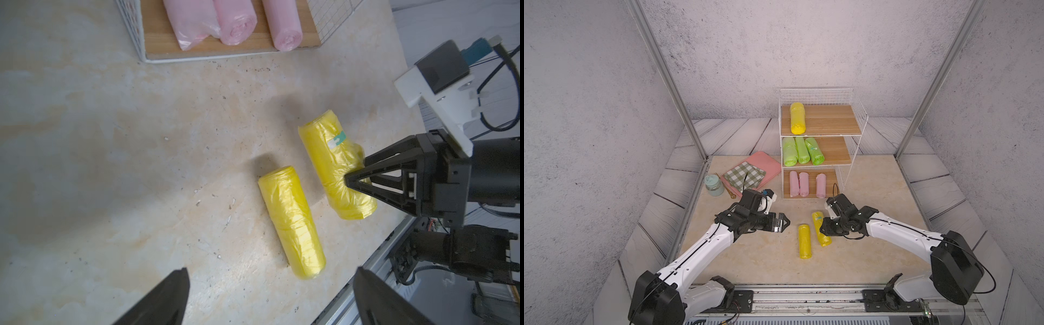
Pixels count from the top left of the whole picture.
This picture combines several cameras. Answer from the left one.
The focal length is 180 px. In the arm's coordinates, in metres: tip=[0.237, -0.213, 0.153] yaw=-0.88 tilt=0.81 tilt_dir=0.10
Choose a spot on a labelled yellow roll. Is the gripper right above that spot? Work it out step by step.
Labelled yellow roll: pixel (332, 163)
Where the gripper would land: (207, 237)
Gap right in the image ≈ 0.128 m
Gap up in the image ≈ 0.083 m
Image right, in the arm's axes = (cos(yaw), sin(yaw)) = (cos(-0.88), sin(-0.88)) = (0.637, -0.771)
Image up, in the arm's axes = (-sin(yaw), cos(yaw)) = (0.771, 0.637)
Move = gap right · image right + gap up · image up = 0.128 · (0.637, -0.771) + 0.083 · (0.771, 0.637) = (0.146, -0.046) m
Target = tip + move = (0.237, -0.213) + (0.146, -0.046) = (0.383, -0.259) m
Distance to move = √(0.146² + (-0.046)²) = 0.153 m
Lined up (within 0.02 m)? 0.153 ≥ 0.02, so no
